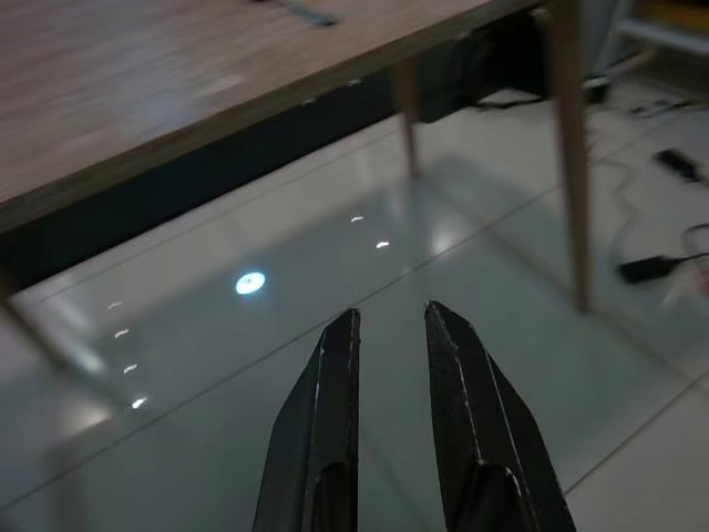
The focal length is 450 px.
Question: Pixel 473,378 or pixel 70,119: which one is nearer the camera? Answer in a sentence.
Answer: Pixel 473,378 is in front.

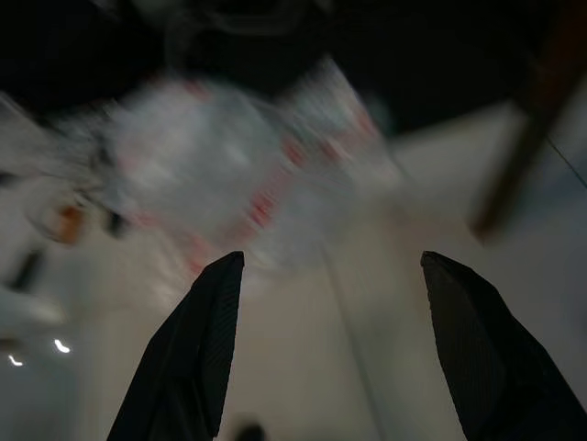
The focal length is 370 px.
Question: Pixel 450,372 or pixel 431,114: which one is nearer the camera? Answer in a sentence.
Answer: Pixel 450,372 is in front.

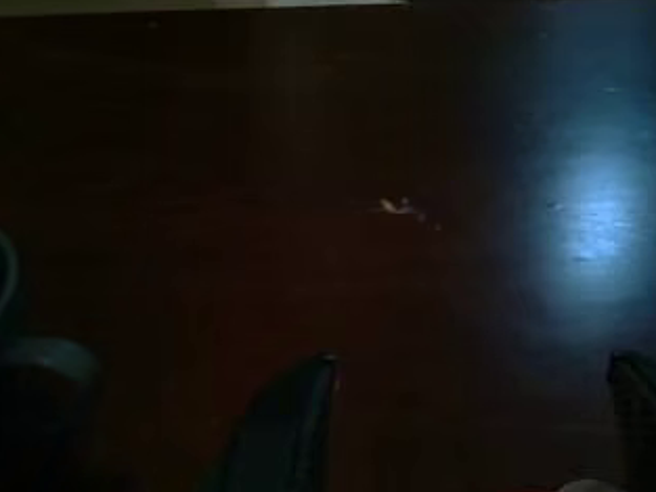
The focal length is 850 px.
Question: Pixel 267,241 or pixel 145,151: which one is nearer the camera? Answer in a sentence.
Answer: Pixel 267,241 is in front.

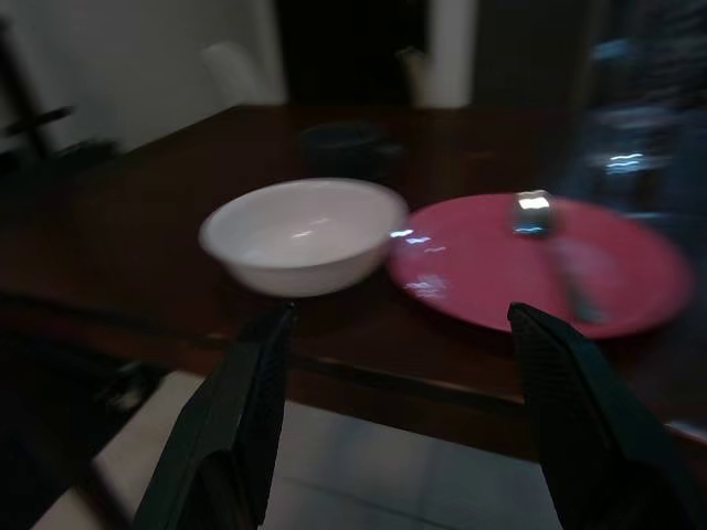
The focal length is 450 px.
Question: Pixel 434,508 or pixel 271,377: which one is nearer the camera? Answer in a sentence.
Answer: Pixel 271,377 is in front.

